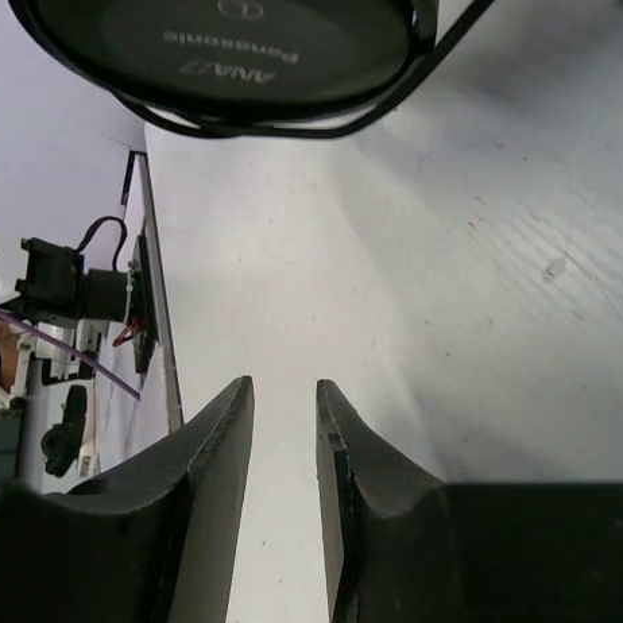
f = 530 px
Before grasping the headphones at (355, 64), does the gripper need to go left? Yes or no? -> No
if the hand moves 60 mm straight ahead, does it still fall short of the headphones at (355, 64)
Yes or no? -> No
